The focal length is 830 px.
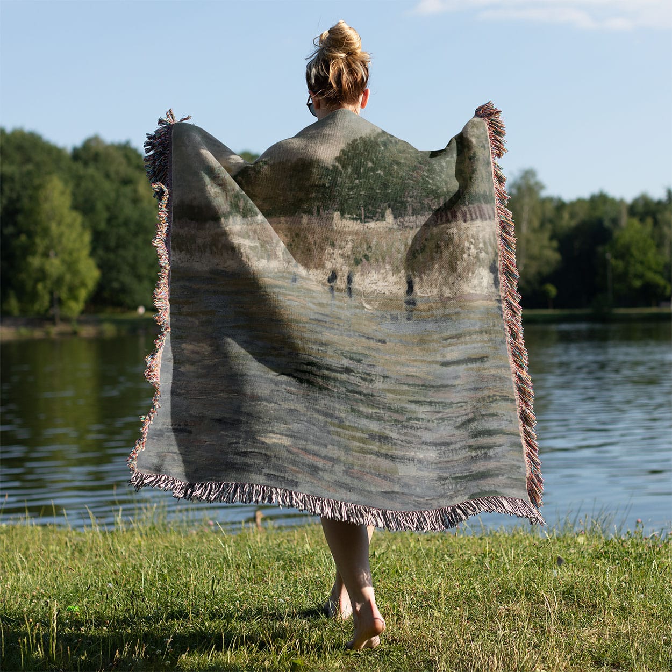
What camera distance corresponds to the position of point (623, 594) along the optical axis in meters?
3.43

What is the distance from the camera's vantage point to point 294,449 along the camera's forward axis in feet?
9.56

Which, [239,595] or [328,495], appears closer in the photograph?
[328,495]

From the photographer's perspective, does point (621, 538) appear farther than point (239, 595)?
Yes

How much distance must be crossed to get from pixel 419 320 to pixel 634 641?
4.43 feet

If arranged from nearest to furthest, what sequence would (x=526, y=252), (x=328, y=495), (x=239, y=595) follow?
(x=328, y=495) → (x=239, y=595) → (x=526, y=252)

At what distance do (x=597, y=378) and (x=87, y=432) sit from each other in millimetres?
14154

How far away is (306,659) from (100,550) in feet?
8.56

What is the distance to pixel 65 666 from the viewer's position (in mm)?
2832

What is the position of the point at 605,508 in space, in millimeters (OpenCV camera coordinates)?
(2585, 1656, 8000)

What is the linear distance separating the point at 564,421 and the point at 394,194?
45.7 ft

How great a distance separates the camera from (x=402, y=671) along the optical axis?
2734 mm

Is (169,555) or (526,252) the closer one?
(169,555)

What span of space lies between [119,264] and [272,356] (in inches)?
2200

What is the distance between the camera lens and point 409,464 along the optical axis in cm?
298

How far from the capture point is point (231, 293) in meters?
3.01

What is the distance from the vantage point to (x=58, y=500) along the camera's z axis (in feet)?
34.6

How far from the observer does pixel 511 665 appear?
267cm

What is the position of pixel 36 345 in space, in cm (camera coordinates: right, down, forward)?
(-1473, 49, 4091)

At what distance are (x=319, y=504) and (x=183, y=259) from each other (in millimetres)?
1023

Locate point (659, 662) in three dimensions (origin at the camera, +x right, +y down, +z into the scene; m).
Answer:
(1.06, 1.07, 2.73)

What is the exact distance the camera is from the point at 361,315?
9.95 feet

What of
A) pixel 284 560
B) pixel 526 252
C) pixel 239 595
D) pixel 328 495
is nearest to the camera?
pixel 328 495
